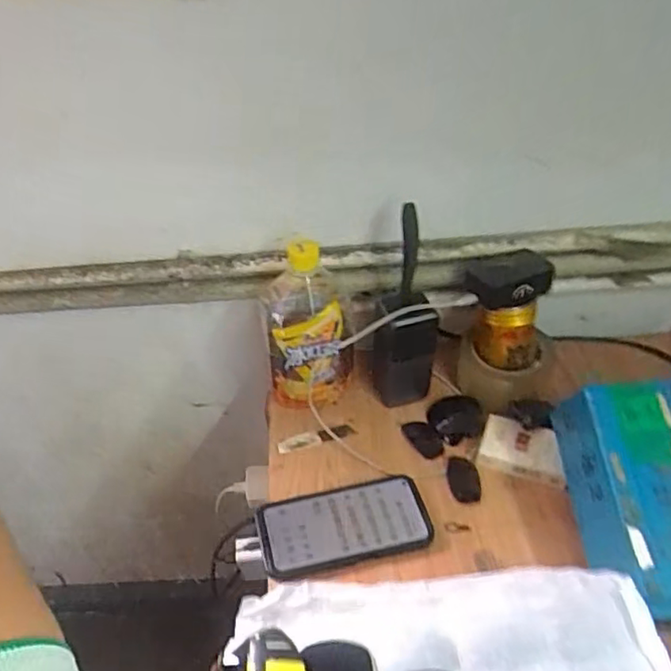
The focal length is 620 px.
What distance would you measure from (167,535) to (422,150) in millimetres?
826

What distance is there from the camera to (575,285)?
757 mm

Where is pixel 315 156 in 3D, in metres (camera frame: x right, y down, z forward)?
(-0.023, -0.189, 0.688)

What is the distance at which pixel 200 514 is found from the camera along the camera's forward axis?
107.5 centimetres

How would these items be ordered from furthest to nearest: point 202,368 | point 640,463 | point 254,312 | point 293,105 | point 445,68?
point 202,368
point 254,312
point 293,105
point 445,68
point 640,463

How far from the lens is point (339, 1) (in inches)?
21.84

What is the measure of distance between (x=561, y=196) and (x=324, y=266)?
27.6 cm

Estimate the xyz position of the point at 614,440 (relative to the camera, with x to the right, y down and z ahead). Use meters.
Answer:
(0.230, 0.089, 0.533)

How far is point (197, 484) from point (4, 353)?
1.288 ft

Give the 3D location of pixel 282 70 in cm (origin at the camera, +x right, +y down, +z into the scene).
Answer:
(-5.2, -25.0, 61.9)

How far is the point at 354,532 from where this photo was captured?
59.5cm

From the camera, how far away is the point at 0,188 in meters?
0.658

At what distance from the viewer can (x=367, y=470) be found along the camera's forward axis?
2.213 ft

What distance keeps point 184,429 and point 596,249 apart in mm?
597

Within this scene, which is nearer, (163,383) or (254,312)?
(254,312)

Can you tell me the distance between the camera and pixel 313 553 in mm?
581

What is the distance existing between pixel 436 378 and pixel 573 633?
37.6cm

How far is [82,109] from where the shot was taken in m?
0.605

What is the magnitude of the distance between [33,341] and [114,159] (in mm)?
261

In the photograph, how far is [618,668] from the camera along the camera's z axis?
39.7 cm

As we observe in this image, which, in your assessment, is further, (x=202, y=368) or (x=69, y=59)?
(x=202, y=368)

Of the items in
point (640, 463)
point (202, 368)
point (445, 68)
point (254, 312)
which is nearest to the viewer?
point (640, 463)
